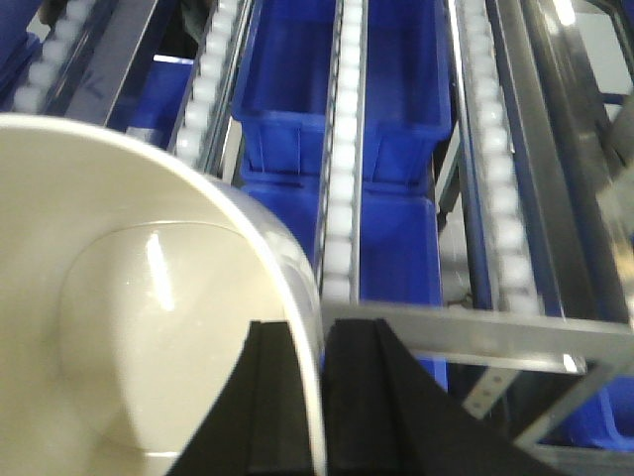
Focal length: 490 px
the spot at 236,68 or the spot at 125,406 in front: spot at 125,406
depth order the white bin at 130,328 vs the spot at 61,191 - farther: white bin at 130,328
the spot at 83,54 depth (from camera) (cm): 49
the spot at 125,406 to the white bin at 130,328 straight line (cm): 3
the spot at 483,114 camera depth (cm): 52
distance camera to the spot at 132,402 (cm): 17
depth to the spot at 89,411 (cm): 17
